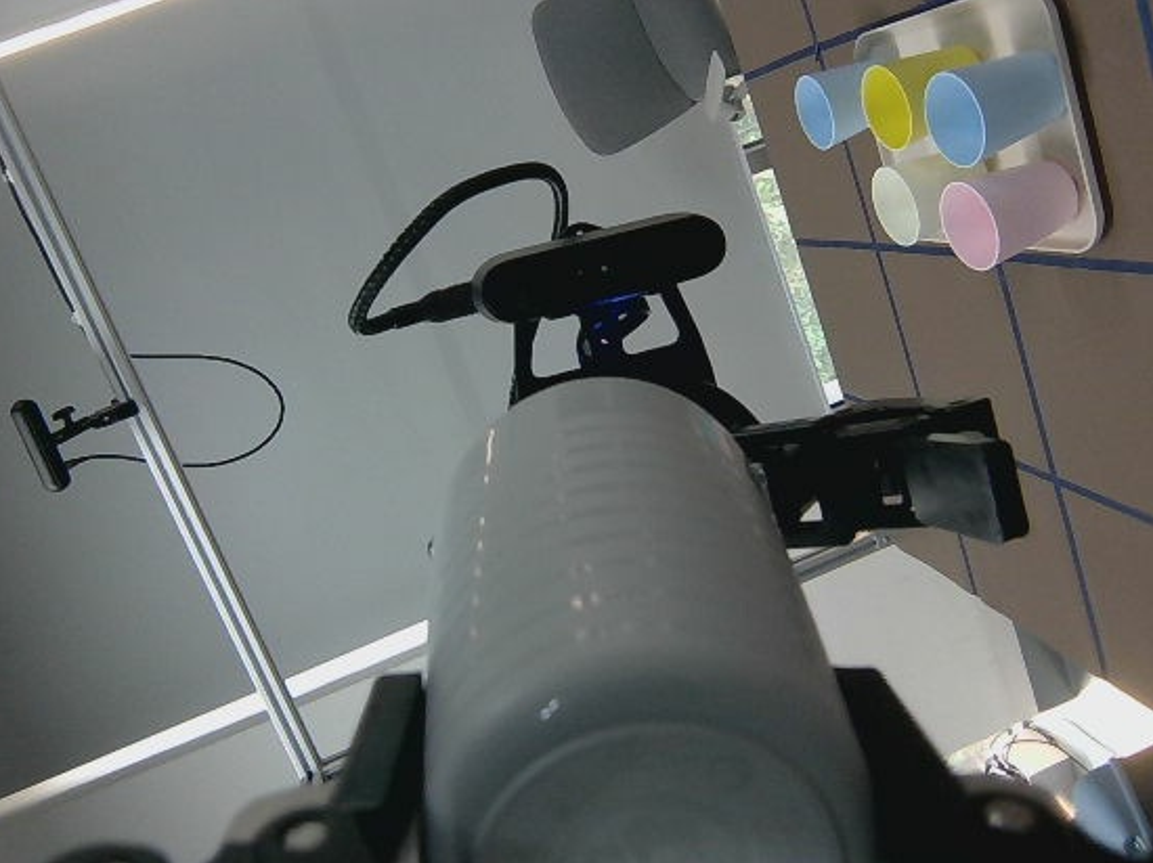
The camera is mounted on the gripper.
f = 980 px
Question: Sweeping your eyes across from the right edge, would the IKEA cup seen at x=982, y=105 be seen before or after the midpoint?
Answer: Before

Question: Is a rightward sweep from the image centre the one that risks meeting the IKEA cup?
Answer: Yes

